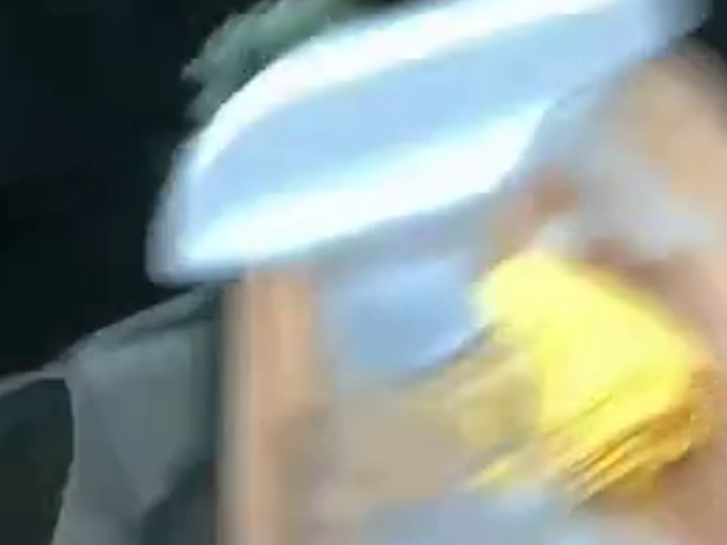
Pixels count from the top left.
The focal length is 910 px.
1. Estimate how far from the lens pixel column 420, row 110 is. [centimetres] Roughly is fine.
Estimated at 16cm.
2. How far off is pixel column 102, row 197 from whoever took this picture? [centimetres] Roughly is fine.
Maybe 77cm.
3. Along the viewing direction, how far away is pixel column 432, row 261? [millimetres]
About 166mm.
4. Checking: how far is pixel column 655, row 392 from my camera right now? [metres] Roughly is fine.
It's roughly 0.40m from the lens.
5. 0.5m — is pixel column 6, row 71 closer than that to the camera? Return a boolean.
false
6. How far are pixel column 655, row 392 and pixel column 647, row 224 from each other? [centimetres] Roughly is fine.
About 19cm apart.
